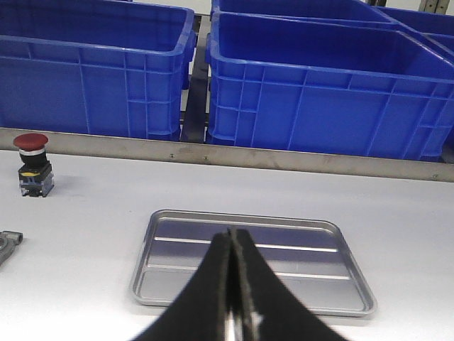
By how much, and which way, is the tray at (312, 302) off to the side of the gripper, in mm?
right: 81 mm

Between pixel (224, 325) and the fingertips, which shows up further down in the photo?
pixel (224, 325)

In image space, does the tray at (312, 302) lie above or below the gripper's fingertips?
below

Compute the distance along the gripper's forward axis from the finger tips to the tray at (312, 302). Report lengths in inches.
6.9 in

